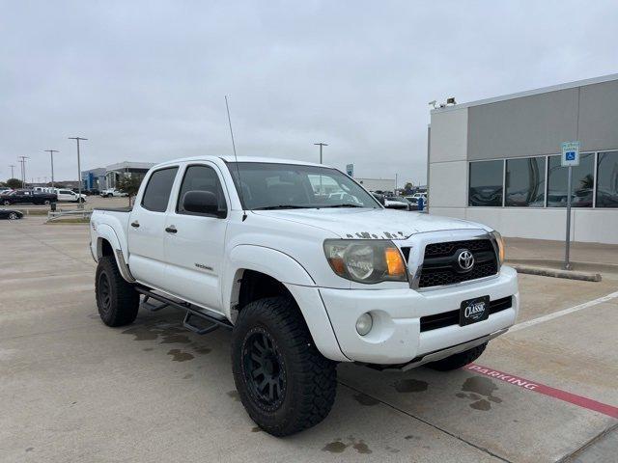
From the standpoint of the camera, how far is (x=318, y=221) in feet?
10.3

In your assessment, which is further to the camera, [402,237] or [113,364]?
[113,364]

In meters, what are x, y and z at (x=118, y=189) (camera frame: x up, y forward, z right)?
(3.97, 45.16, -18.04)

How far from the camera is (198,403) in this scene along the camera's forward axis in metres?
3.60

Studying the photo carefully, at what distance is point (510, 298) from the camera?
3518 mm

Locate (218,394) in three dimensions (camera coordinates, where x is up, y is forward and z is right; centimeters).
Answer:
(-129, 377, -71)

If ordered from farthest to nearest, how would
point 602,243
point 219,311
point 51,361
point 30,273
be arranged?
point 602,243, point 30,273, point 51,361, point 219,311

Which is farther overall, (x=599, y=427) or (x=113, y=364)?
(x=113, y=364)

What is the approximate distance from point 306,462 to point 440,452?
2.72 feet

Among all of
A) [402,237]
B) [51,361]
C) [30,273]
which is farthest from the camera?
[30,273]

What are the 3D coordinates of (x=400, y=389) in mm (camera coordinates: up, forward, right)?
(-1299, 3926, 751)

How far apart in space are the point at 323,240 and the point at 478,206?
13.9 m

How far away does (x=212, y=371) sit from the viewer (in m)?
4.24

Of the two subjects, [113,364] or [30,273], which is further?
[30,273]

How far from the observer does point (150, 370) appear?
4254 millimetres

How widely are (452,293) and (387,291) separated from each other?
0.48 metres

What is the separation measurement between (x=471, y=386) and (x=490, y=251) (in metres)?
1.26

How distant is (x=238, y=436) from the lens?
10.2ft

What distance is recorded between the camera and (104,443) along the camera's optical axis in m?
3.02

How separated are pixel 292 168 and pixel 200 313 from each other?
1.57 metres

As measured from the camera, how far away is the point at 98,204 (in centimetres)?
5422

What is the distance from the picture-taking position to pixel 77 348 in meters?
4.86

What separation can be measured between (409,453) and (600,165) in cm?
1257
